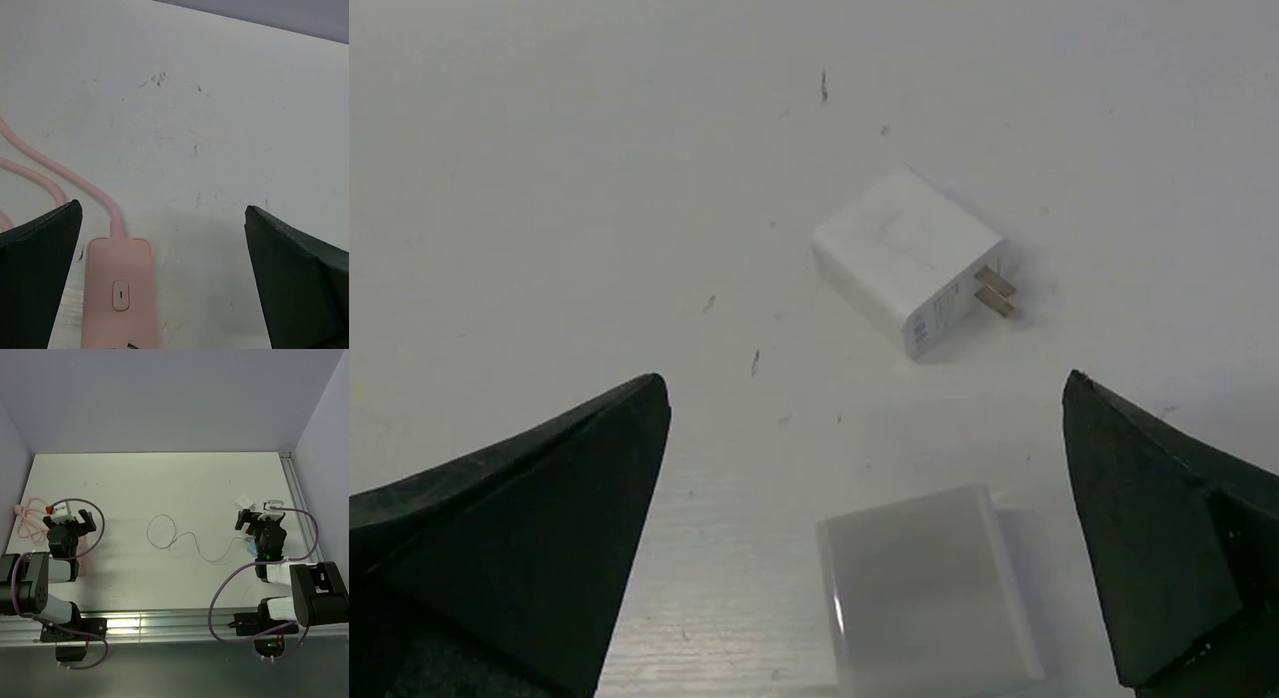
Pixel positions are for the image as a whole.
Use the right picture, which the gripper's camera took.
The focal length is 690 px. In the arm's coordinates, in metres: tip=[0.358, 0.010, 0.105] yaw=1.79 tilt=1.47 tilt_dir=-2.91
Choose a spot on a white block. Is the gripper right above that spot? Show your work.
White block: pixel (930, 596)
Spot straight below the gripper: (898, 499)
Gap right in the picture ~ 0.008 m
Gap up in the picture ~ -0.027 m
Picture right, in the arm's axes = (cos(yaw), sin(yaw)) = (cos(1.79), sin(1.79)) = (-0.217, 0.976)
Picture up, in the arm's axes = (-sin(yaw), cos(yaw)) = (-0.976, -0.217)
Move = gap right * picture right + gap up * picture up = 0.008 * (-0.217, 0.976) + (-0.027) * (-0.976, -0.217) = (0.025, 0.014) m
Target = tip + move = (0.358, 0.010) + (0.025, 0.014) = (0.383, 0.024) m
Distance to move = sqrt(0.025**2 + 0.014**2) = 0.029 m
Lined up (within 0.02 m)? 0.029 >= 0.02, so no
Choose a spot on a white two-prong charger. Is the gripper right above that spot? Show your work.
White two-prong charger: pixel (906, 259)
Spot straight below the gripper: (898, 499)
Gap right in the picture ~ 0.004 m
Gap up in the picture ~ 0.087 m
Picture right, in the arm's axes = (cos(yaw), sin(yaw)) = (cos(1.79), sin(1.79)) = (-0.217, 0.976)
Picture up, in the arm's axes = (-sin(yaw), cos(yaw)) = (-0.976, -0.217)
Move = gap right * picture right + gap up * picture up = 0.004 * (-0.217, 0.976) + 0.087 * (-0.976, -0.217) = (-0.086, -0.015) m
Target = tip + move = (0.358, 0.010) + (-0.086, -0.015) = (0.272, -0.005) m
Distance to move = sqrt((-0.086)**2 + (-0.015)**2) = 0.087 m
Lined up (within 0.02 m)? 0.087 >= 0.02, so no
